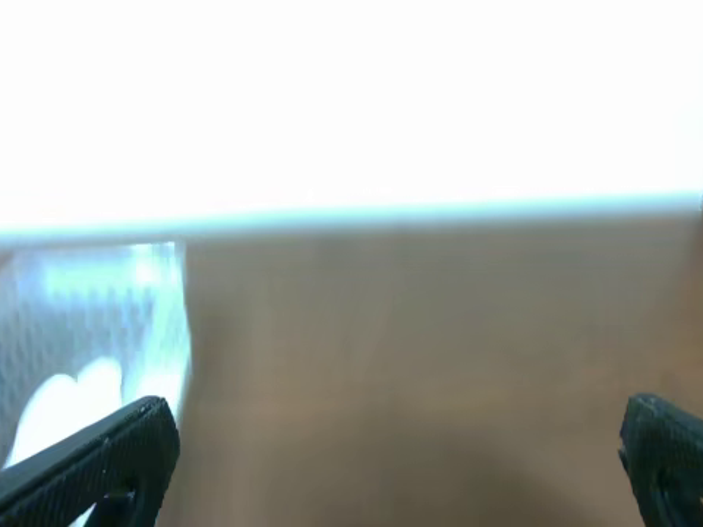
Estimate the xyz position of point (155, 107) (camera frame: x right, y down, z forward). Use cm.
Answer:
(-21.6, -17.4, 54.6)

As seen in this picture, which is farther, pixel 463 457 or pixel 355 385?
pixel 355 385

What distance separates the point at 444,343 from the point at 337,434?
12.5 centimetres

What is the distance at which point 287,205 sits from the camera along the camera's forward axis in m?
0.63

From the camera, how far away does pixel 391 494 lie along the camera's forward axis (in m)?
0.29

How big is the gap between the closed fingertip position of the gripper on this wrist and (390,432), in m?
0.25

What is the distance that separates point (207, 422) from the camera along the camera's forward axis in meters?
0.34

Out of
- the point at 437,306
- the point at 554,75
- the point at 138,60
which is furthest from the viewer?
the point at 554,75

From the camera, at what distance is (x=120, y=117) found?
550 millimetres

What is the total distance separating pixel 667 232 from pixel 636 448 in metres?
0.58

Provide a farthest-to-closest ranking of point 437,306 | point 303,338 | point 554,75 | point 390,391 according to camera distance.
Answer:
point 554,75, point 437,306, point 303,338, point 390,391

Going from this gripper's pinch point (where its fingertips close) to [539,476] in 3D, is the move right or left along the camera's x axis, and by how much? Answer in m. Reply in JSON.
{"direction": "right", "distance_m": 0.114}

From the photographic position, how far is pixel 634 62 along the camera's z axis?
0.55 m

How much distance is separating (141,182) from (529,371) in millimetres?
491

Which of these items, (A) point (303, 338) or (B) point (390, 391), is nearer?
(B) point (390, 391)

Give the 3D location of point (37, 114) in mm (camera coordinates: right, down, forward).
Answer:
(-342, -163, 544)

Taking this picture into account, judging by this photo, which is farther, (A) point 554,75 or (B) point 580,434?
(A) point 554,75

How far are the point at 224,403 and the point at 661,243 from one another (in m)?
0.51

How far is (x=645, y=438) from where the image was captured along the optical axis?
83mm

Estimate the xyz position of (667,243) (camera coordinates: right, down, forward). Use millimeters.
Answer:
(376, -24, 534)

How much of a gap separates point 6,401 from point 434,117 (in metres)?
0.49

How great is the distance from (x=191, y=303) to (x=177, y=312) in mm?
73

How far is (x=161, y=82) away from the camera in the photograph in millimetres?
532

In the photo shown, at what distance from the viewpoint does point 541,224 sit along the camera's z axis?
0.58 meters

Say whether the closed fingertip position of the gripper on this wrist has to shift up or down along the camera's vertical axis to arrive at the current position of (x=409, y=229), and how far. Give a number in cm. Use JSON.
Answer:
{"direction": "up", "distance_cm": 7.6}

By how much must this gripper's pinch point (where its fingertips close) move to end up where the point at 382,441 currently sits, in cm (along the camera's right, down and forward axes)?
(1.5, 8.7, 23.0)

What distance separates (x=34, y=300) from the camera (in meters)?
0.37
